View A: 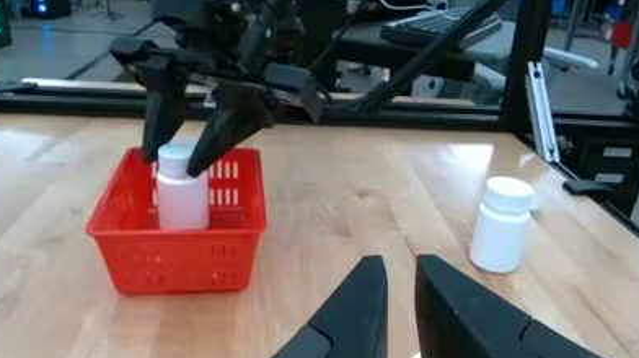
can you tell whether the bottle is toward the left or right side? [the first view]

Right.

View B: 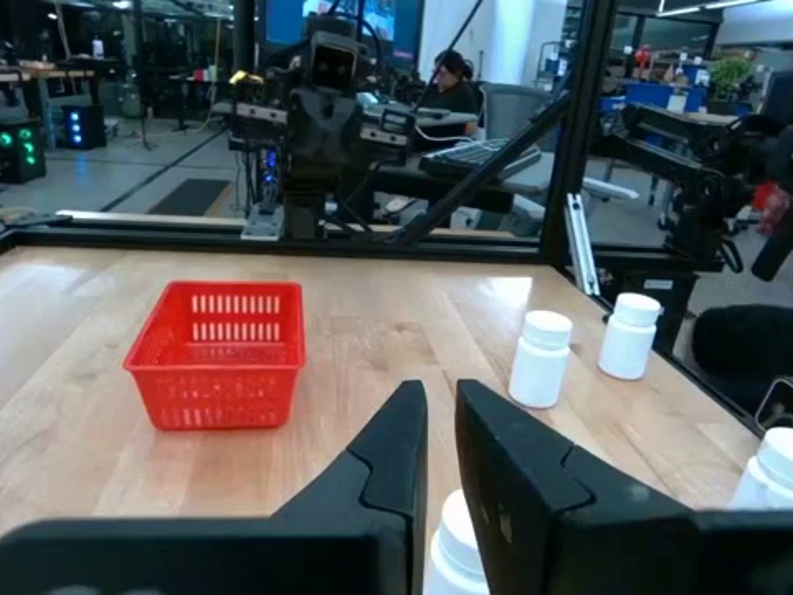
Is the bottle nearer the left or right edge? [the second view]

Right.

